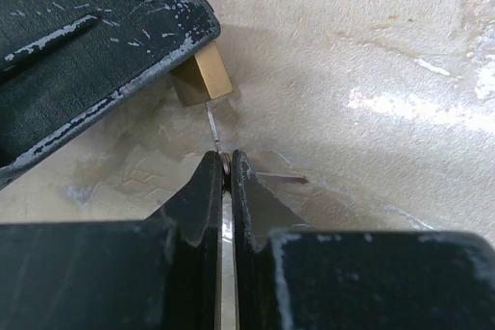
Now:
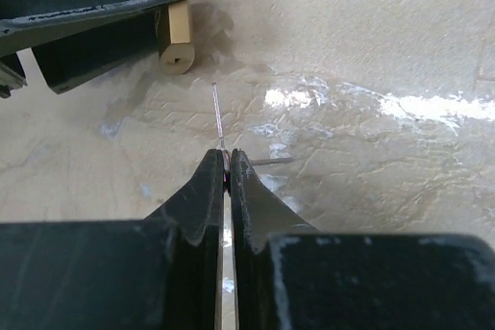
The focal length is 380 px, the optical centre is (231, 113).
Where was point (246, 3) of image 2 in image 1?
[259, 71]
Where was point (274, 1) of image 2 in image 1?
[294, 76]
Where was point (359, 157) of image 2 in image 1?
hidden
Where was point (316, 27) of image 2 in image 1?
[345, 120]
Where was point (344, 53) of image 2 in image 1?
[376, 159]
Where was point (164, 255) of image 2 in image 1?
on the gripper
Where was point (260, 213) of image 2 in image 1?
on the gripper
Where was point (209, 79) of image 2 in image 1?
hidden
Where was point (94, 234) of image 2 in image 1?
on the gripper
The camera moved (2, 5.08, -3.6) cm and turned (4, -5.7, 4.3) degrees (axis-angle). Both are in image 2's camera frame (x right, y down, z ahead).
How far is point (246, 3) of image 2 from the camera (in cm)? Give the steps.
In image 1: (259, 71)
Lens distortion: small
With the camera's turn undone = (259, 71) rotated by (-4, 5.7, -4.3) degrees = (295, 94)
Shift in y = 94 - 3 = 91 px
Pixels from centre = 94 - 113 = -19 px
Depth = (focal length × move down - pixels from centre × move ahead) / shift = (380 × 5.08 - (-19) × (-3.6)) / 91 = (1930.4 - 68.4) / 91 = 1862 / 91 = 20.5 cm
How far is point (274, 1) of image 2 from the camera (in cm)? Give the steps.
In image 1: (294, 76)
Lens distortion: small
With the camera's turn undone = (294, 76) rotated by (-4, 5.7, -4.3) degrees = (331, 96)
Shift in y = 96 - 1 = 95 px
Pixels from centre = 96 - 113 = -17 px
Depth = (focal length × move down - pixels from centre × move ahead) / shift = (380 × 5.08 - (-17) × (-3.6)) / 95 = (1930.4 - 61.2) / 95 = 1869.2 / 95 = 19.7 cm
